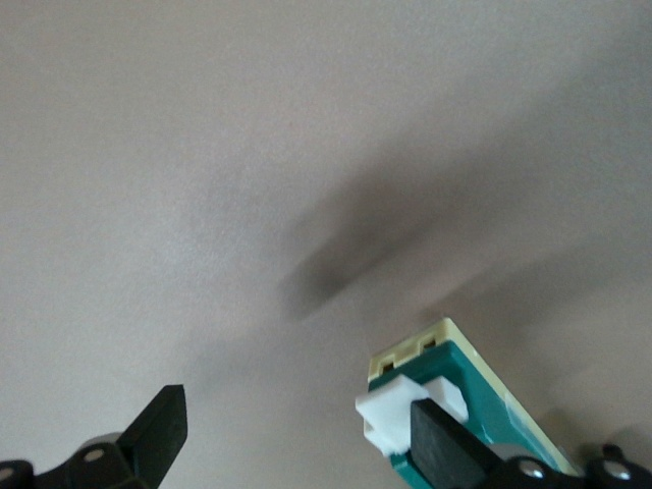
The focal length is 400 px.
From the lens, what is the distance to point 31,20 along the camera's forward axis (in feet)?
0.525

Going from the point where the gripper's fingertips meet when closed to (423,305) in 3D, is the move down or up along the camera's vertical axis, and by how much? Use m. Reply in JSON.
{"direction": "up", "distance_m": 0.034}

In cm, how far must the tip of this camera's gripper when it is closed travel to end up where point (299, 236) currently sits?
6.5

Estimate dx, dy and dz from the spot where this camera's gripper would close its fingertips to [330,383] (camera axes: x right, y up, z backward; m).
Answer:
(0.012, -0.011, -0.038)

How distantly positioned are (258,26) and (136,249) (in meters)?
0.118

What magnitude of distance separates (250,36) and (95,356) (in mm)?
198

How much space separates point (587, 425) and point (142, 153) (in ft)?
0.779

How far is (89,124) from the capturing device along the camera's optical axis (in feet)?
0.567

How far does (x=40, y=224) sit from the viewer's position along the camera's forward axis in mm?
200

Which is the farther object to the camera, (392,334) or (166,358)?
(166,358)

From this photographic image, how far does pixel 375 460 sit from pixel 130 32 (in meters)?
0.237

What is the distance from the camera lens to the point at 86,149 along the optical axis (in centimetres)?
17.8

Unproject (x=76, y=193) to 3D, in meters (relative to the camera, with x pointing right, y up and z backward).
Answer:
(-0.121, 0.026, -0.188)

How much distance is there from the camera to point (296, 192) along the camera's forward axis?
16.5 cm

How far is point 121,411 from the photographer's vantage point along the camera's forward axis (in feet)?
0.801

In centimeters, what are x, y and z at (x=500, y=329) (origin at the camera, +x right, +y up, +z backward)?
(7.5, -3.6, -17.1)

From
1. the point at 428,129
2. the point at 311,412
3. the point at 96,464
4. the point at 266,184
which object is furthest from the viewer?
the point at 311,412

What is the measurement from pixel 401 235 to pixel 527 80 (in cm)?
7.1

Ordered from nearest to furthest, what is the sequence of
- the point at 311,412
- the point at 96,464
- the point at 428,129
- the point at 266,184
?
the point at 96,464, the point at 428,129, the point at 266,184, the point at 311,412

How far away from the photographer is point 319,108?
151 millimetres

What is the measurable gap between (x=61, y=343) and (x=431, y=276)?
0.217 meters

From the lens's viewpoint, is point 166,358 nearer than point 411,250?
No

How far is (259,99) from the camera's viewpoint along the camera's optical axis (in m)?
0.154

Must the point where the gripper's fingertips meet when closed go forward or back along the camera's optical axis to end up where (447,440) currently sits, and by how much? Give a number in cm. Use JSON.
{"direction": "back", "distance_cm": 5.0}

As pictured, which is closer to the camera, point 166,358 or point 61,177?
point 61,177

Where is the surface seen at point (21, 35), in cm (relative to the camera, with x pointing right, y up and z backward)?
(-12.8, 8.8, -16.3)

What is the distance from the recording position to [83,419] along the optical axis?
25.5 cm
